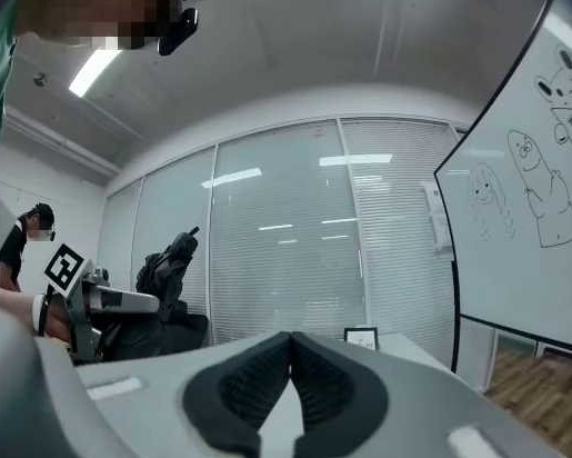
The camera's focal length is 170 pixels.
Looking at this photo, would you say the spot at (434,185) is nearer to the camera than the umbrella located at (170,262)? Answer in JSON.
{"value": false}

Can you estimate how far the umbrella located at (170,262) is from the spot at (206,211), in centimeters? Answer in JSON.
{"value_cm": 123}

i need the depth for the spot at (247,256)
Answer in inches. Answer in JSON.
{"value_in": 46}

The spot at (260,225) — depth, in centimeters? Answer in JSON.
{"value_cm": 119}

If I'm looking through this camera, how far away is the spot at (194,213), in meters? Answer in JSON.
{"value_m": 1.37}

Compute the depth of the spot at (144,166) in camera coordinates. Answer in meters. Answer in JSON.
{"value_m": 1.81}

